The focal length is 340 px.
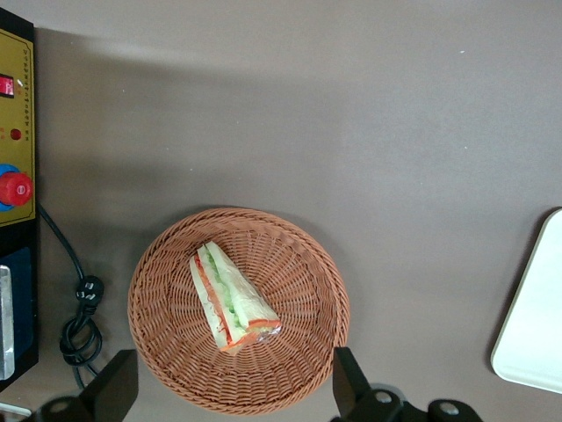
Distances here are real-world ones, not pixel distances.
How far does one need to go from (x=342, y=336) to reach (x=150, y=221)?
12.14 inches

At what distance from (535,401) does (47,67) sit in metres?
0.846

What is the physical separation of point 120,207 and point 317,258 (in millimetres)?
287

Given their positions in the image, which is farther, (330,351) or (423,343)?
(423,343)

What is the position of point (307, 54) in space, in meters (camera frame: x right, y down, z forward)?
(0.031, -0.207, 0.438)

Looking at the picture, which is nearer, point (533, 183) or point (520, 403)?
point (533, 183)

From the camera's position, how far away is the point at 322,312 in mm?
479

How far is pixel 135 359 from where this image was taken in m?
0.141

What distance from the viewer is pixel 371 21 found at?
0.428 m

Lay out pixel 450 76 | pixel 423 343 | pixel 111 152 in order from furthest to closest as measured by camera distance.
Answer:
1. pixel 423 343
2. pixel 111 152
3. pixel 450 76

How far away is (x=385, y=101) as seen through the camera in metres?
0.444

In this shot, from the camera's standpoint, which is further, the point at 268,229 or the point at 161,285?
the point at 161,285

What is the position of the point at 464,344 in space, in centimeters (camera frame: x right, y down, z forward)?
(26.8, 19.1, 50.2)

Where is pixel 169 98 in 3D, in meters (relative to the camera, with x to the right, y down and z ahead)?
(-0.152, -0.156, 0.454)

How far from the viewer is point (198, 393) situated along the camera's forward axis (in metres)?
0.478

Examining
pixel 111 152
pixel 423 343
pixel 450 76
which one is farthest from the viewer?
pixel 423 343

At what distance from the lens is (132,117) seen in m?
0.460

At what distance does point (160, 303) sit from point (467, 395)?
0.482 m

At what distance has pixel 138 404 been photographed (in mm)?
540

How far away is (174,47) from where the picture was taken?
442 millimetres

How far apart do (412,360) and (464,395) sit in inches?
3.96

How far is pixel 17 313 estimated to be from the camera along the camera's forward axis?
18.05 inches

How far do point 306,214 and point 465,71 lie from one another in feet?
0.907
